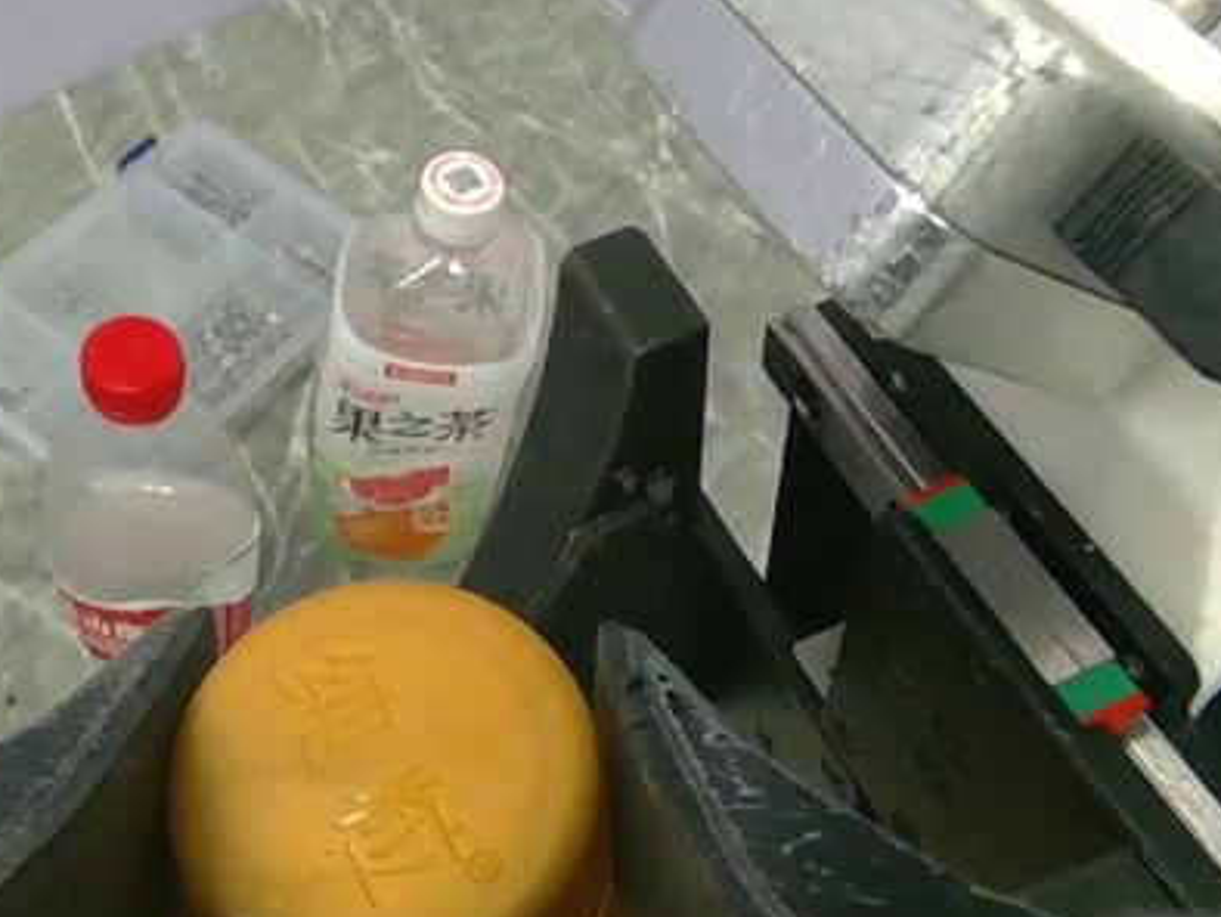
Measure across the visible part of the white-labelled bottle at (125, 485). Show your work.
Physical span ~ 7.0 cm
Opposite edges: (45, 492), (245, 475)
Apparent span = sqrt((245 - 45)**2 + (492 - 475)**2) = 201 px
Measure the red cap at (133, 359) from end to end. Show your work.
Physical span ~ 3.2 cm
Opposite edges: (133, 317), (133, 422)
Apparent span = 422 - 317 = 105 px
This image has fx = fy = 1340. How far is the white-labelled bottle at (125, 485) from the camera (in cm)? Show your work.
Distance = focal length * physical span / apparent span = 1340 * 7.0 / 201 = 46.7 cm
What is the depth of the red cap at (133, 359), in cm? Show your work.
Distance = focal length * physical span / apparent span = 1340 * 3.2 / 105 = 40.8 cm
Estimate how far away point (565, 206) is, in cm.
77.6
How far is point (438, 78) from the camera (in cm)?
81.4
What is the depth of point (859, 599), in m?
0.155
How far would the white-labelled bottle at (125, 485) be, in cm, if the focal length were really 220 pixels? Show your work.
Distance = focal length * physical span / apparent span = 220 * 7.0 / 201 = 7.7 cm
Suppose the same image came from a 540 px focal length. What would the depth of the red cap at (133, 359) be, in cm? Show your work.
Distance = focal length * physical span / apparent span = 540 * 3.2 / 105 = 16.5 cm
